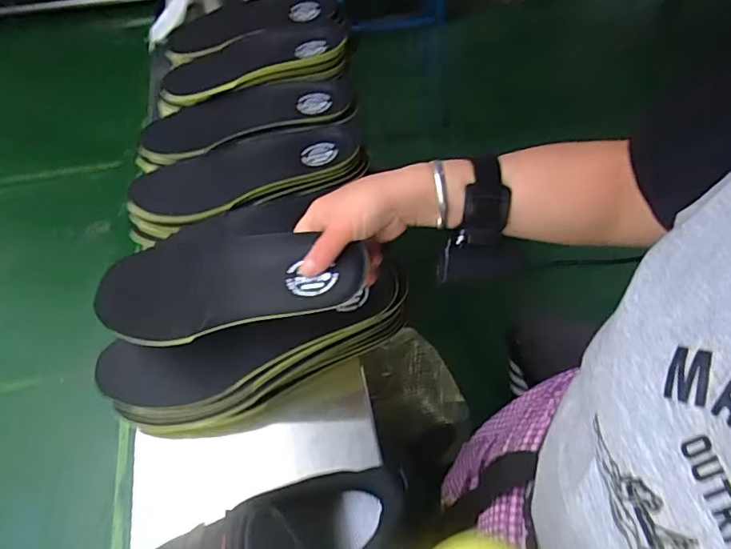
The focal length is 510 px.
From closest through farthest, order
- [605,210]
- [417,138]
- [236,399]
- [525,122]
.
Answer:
[605,210]
[236,399]
[417,138]
[525,122]

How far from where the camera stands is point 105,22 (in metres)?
0.918

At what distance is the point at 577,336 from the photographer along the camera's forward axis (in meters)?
1.057

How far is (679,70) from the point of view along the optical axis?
1.919 m

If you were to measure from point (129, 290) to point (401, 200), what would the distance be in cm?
25.7

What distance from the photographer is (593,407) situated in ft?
0.832

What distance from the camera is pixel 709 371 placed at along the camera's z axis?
20.6 cm

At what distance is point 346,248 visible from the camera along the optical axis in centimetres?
42.1

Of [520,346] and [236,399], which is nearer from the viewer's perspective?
[236,399]

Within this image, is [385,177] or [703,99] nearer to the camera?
[385,177]

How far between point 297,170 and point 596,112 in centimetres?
171.9

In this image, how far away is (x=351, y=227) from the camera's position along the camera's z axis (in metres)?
0.405

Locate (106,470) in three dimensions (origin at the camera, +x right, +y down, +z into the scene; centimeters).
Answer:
(-25.5, 19.3, 50.5)

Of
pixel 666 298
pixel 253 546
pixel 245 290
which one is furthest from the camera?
pixel 245 290

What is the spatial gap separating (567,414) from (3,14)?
3.490 feet

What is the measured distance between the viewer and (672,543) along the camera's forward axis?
20.9 centimetres

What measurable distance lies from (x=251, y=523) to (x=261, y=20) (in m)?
0.698

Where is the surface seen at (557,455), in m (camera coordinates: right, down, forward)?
(0.121, 0.114, 0.323)

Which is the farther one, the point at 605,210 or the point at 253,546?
the point at 605,210

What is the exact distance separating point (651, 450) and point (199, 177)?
0.547 metres

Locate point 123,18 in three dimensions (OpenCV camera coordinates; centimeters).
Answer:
(-43.8, -46.2, 92.7)

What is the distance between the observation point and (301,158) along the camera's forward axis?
613 millimetres

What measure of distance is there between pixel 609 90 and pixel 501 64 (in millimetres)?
427
